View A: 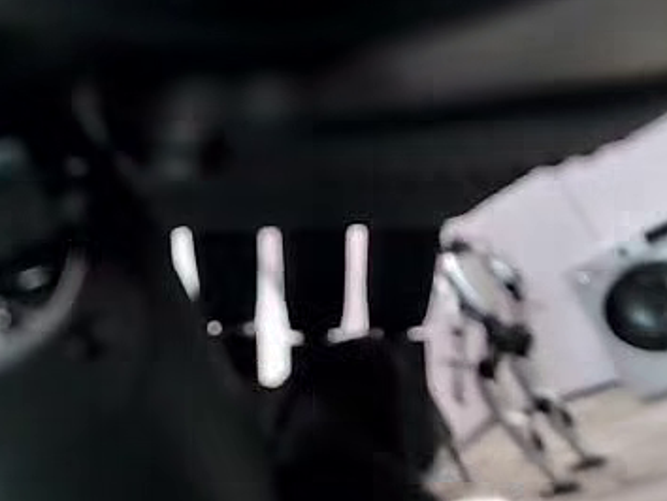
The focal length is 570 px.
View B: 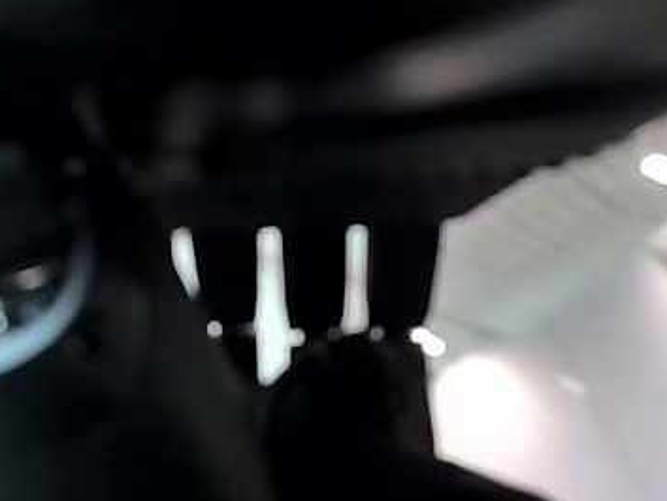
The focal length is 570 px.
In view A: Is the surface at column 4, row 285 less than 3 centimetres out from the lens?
No
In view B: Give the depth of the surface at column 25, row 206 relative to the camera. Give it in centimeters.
From where the picture was taken, the surface at column 25, row 206 is about 5.6 centimetres away.
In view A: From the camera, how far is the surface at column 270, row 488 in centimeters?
Measured from the camera, the surface at column 270, row 488 is 8.2 centimetres away.
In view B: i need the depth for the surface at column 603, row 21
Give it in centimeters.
The estimated depth of the surface at column 603, row 21 from the camera is 6.0 centimetres.
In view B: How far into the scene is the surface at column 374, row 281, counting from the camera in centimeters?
The photo places the surface at column 374, row 281 at a depth of 13.0 centimetres.
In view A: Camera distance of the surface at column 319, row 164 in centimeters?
From where the picture was taken, the surface at column 319, row 164 is about 7.6 centimetres away.
